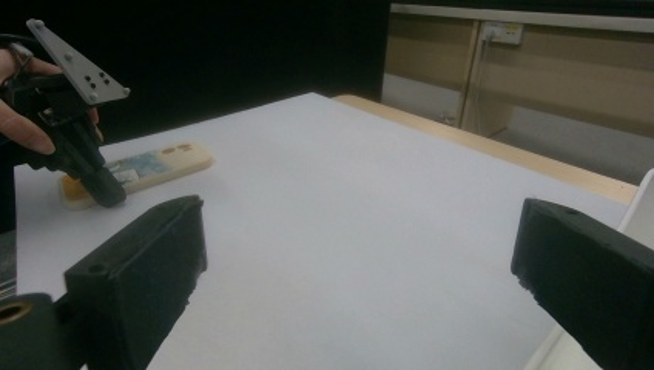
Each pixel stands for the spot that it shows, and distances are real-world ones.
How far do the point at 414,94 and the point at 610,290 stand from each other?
265.5cm

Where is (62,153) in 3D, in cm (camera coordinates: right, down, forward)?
(-25.4, -3.1, 31.9)

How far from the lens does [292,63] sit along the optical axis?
4.219 feet

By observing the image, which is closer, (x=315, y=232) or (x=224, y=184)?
(x=315, y=232)

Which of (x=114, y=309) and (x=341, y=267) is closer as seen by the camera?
(x=114, y=309)

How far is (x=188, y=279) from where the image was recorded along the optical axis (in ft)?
0.266

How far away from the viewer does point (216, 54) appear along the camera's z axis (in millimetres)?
1021

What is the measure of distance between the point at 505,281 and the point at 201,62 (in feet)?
3.250

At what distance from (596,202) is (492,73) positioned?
4.837ft

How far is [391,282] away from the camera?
0.878 ft

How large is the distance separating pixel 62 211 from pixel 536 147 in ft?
7.478

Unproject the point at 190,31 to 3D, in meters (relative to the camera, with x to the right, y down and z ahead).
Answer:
(-0.385, -0.434, 0.940)

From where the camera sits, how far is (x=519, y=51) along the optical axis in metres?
1.492

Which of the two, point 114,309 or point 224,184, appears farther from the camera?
point 224,184

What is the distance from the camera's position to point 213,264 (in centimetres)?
29.0

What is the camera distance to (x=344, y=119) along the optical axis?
22.29 inches

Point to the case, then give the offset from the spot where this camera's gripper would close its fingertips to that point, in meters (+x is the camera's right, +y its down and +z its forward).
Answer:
[155, 165], offset (-0.235, -0.032, 0.327)

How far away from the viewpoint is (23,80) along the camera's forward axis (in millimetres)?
298
